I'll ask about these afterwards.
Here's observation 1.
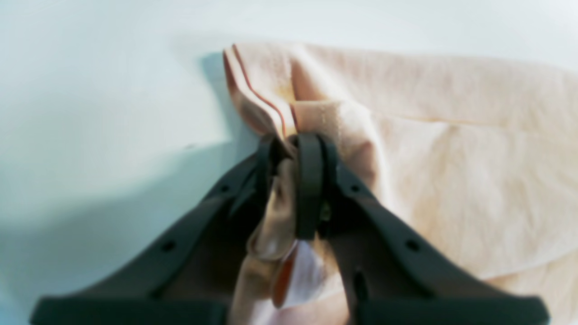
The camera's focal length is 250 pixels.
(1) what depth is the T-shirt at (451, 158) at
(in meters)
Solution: 0.147 metres.
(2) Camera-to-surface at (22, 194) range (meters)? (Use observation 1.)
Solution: 0.113 metres.
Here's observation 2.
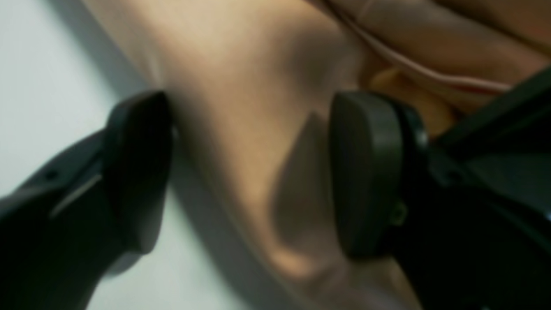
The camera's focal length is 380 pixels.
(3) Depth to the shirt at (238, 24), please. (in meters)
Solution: 0.112 metres.
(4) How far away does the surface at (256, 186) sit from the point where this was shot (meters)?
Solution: 0.101 metres.
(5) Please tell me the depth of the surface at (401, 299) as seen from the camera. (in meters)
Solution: 0.101 metres.
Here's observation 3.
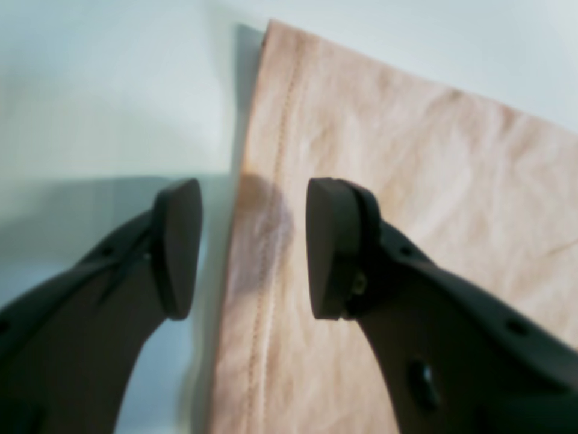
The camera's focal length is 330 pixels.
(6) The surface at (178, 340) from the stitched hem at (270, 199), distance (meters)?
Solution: 0.062 metres.
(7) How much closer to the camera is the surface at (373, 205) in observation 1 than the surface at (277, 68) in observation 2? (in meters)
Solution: 0.033 metres.
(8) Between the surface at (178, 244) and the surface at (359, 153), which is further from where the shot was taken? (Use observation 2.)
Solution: The surface at (178, 244).
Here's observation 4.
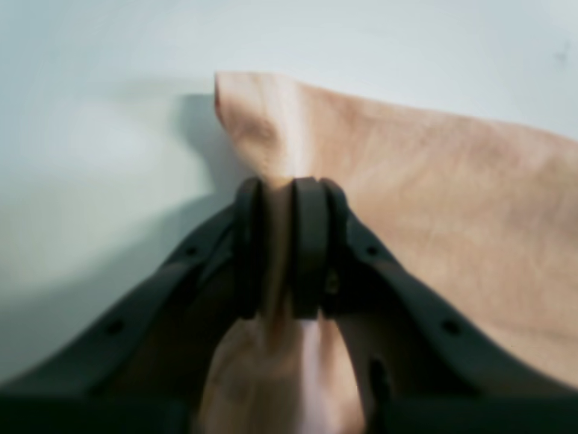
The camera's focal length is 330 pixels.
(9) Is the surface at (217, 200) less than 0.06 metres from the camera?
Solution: No.
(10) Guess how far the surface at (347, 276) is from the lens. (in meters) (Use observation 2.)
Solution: 0.100 metres.
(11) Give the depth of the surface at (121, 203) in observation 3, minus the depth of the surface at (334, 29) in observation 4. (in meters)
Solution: -0.032 metres.
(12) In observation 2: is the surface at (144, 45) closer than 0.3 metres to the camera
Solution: Yes.
